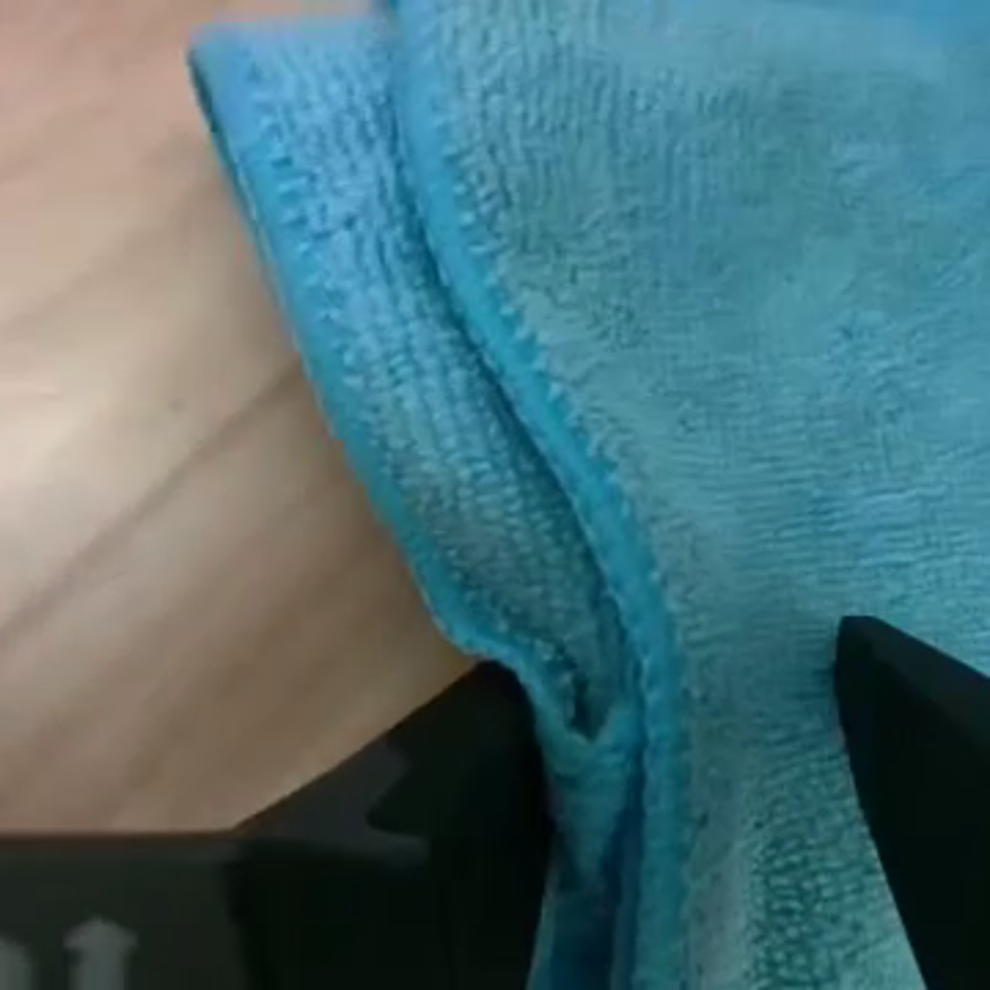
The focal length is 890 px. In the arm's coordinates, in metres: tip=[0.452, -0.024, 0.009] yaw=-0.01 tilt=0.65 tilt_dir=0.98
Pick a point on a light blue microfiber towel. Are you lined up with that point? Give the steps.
Light blue microfiber towel: pixel (713, 257)
Where the gripper would land, going straight down: (698, 658)
Offset right in the image ~ -0.003 m
Offset up in the image ~ 0.047 m
Image right, in the arm's axes = (cos(yaw), sin(yaw)) = (cos(-0.01), sin(-0.01)) = (1.000, -0.010)
Image up, in the arm's axes = (-sin(yaw), cos(yaw)) = (0.010, 1.000)
Move = offset right * image right + offset up * image up = -0.003 * (1.000, -0.010) + 0.047 * (0.010, 1.000) = (-0.003, 0.047) m
Goal = tip + move = (0.452, -0.024) + (-0.003, 0.047) = (0.449, 0.023) m
Distance to move = sqrt((-0.003)**2 + 0.047**2) = 0.047 m
Lined up (within 0.02 m)? 0.047 >= 0.02, so no
